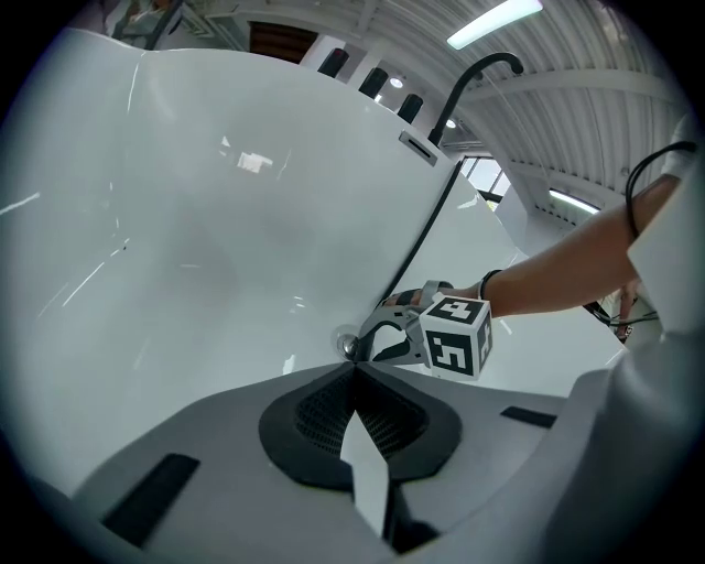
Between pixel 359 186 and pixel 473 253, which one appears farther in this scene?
pixel 473 253

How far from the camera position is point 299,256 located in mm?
330

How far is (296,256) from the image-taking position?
0.329m

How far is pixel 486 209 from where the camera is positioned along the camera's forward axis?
16.91 inches

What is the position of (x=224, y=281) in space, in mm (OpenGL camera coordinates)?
(-265, -1, -292)

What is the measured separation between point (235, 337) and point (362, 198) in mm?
423

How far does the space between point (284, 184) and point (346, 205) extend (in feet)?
0.418

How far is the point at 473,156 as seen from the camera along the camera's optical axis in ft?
18.753

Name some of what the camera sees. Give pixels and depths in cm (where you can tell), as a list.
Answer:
- small dark fitting (418,147): 30.5 cm
- black curved faucet (469,72)
- hose (424,236): 40.6 cm

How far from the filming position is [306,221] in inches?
12.29

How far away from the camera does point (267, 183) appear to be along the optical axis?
0.263m

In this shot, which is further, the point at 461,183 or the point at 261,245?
the point at 461,183

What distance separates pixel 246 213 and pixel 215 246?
9.0 cm

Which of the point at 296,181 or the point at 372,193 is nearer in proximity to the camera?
the point at 296,181

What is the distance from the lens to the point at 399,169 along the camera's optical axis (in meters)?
0.320

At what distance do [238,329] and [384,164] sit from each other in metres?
0.487

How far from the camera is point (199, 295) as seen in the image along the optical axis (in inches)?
10.93

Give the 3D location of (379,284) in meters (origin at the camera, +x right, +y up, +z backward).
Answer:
(0.066, -0.010, -0.415)
